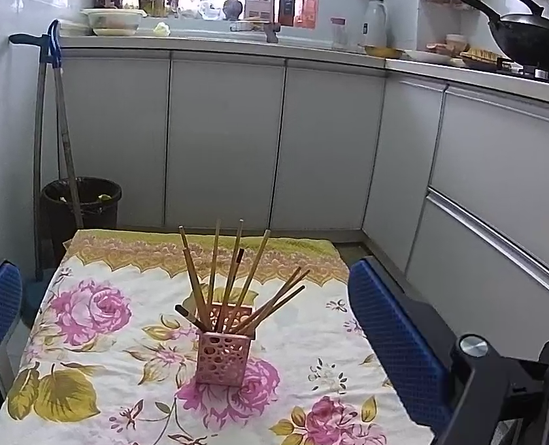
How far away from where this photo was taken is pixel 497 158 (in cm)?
91.1

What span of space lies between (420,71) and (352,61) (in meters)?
0.290

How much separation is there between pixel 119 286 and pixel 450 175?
93.2 centimetres

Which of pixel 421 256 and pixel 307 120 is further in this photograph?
pixel 307 120

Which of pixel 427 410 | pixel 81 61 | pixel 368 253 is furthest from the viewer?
pixel 368 253

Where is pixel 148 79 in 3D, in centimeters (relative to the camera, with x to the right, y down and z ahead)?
(-41.8, -48.2, 125.0)

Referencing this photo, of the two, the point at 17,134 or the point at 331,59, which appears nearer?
the point at 17,134

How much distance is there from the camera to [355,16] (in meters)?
1.807

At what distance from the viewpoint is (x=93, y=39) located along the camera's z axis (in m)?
1.132

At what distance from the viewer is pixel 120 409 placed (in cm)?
47.1

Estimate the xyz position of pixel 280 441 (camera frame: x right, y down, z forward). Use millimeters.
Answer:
(22, 288, 474)

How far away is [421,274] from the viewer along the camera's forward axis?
1.260 meters

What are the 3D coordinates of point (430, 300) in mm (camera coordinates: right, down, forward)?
(501, 260, 1206)

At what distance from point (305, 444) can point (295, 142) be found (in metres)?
1.153

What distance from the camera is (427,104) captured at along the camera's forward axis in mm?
1195

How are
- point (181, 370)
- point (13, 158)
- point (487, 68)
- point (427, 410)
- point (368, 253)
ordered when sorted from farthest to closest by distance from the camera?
1. point (368, 253)
2. point (487, 68)
3. point (13, 158)
4. point (181, 370)
5. point (427, 410)

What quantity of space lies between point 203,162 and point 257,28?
2.364 feet

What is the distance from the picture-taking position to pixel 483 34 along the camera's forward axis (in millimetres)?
1519

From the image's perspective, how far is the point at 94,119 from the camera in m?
1.263

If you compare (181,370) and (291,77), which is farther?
(291,77)

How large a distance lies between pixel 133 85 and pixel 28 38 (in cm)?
50.7

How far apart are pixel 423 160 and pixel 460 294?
1.464ft

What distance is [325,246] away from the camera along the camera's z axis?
3.258 feet
